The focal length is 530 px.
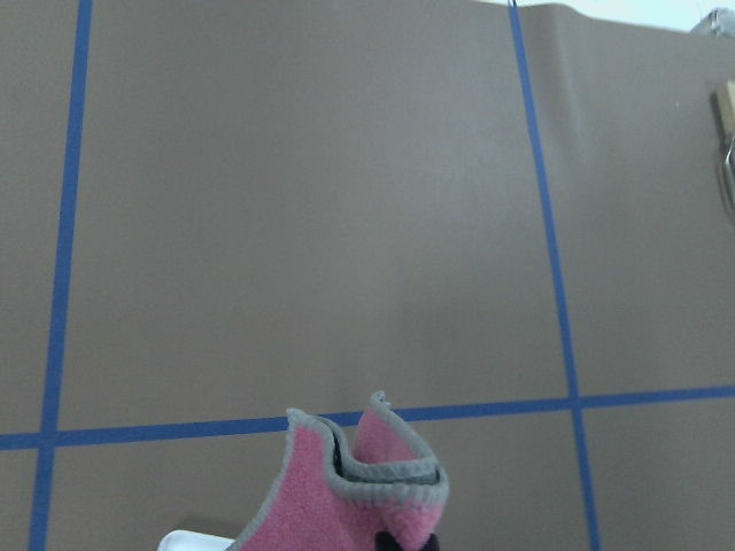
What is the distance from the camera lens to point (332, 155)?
45.7 cm

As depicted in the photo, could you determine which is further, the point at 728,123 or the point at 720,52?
the point at 720,52

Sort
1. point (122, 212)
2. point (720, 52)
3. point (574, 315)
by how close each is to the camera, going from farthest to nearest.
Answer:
point (720, 52), point (574, 315), point (122, 212)

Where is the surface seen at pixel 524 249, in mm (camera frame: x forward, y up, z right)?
(482, 26, 141)

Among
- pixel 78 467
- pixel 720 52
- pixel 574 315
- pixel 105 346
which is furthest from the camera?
pixel 720 52

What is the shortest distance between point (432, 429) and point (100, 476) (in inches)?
9.26

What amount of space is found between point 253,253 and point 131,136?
0.131 metres

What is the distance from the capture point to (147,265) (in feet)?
1.287

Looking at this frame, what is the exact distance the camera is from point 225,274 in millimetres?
405

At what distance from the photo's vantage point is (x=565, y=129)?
53.3cm

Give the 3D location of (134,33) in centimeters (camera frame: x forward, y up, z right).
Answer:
(43.9, 20.2, -19.2)

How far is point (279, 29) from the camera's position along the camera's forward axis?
47.6 centimetres

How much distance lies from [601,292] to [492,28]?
286 mm

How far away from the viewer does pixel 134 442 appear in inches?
14.14

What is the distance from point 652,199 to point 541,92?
0.511 ft

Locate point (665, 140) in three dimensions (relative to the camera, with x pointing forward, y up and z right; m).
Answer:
(0.565, 0.146, 0.315)

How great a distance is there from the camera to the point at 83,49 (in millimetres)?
424

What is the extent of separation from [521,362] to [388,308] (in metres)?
0.124

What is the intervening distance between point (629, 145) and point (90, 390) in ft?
1.767

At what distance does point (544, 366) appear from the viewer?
456 mm

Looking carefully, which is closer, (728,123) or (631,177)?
(631,177)

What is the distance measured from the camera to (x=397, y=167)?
471 millimetres

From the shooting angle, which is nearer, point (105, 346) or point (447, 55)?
point (105, 346)
